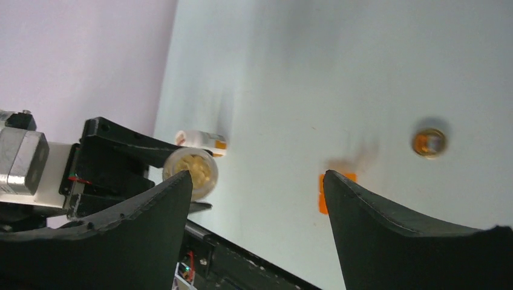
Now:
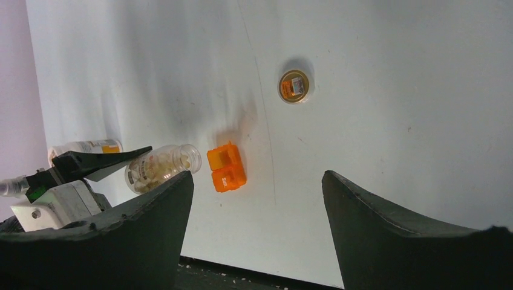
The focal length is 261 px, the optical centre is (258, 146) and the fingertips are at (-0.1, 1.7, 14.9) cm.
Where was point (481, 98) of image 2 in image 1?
out of view
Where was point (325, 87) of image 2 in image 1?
[461, 152]
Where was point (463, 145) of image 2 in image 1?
out of view
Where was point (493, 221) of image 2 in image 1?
out of view
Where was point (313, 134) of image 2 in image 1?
[436, 190]
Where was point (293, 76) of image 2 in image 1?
[432, 134]
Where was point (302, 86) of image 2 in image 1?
[438, 145]
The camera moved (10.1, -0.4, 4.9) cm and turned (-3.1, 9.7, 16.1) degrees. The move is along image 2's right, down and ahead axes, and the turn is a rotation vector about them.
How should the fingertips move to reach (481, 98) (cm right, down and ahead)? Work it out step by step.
Same point in image 1: out of view, so can't triangulate
Depth by eye ~ 21.4 cm
Right of the camera ~ 18.5 cm
Down from the camera ~ -3.9 cm
From the fingertips = (right, down, depth) - fingertips = (18.5, -3.9, 21.4) - (-0.1, 1.7, 14.9) = (18.6, -5.6, 6.5) cm
Between the fingers? no
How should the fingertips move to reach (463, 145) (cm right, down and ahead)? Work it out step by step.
Same point in image 1: out of view, so can't triangulate
Depth by eye ~ 22.3 cm
Right of the camera ~ 17.7 cm
Down from the camera ~ -0.1 cm
From the fingertips = (right, down, depth) - fingertips = (17.7, -0.1, 22.3) - (-0.1, 1.7, 14.9) = (17.8, -1.8, 7.4) cm
Between the fingers? no
